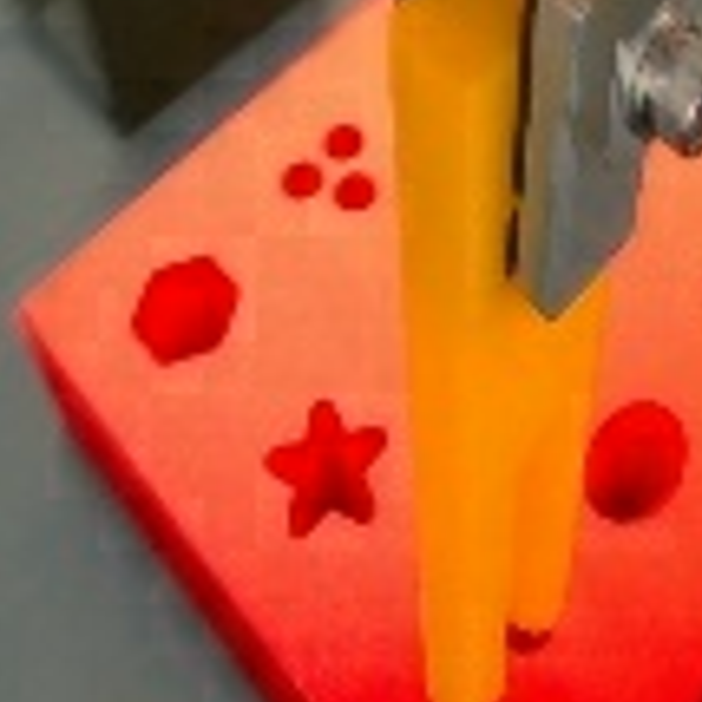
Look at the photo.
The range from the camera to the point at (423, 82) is 4.7 in.
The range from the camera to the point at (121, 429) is 12.9 in.
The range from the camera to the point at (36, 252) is 17.1 in.
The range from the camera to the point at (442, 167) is 5.0 in.
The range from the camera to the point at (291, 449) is 12.7 in.
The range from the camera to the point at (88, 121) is 18.5 in.
